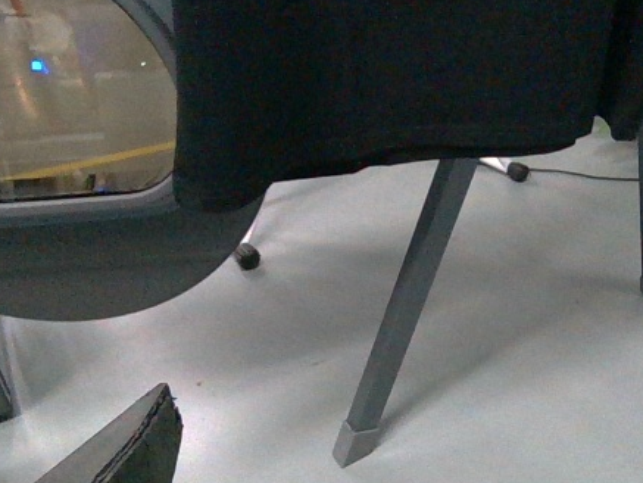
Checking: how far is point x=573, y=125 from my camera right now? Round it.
Maybe 19 inches.
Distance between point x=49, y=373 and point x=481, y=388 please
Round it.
Around 27 inches.
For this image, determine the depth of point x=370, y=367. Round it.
Roughly 28 inches from the viewpoint.
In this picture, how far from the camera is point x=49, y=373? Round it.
It's 38 inches away.
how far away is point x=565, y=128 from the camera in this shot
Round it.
About 19 inches from the camera.
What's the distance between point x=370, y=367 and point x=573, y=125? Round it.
Around 15 inches, point to point.
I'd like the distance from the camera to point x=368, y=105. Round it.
Maybe 17 inches.
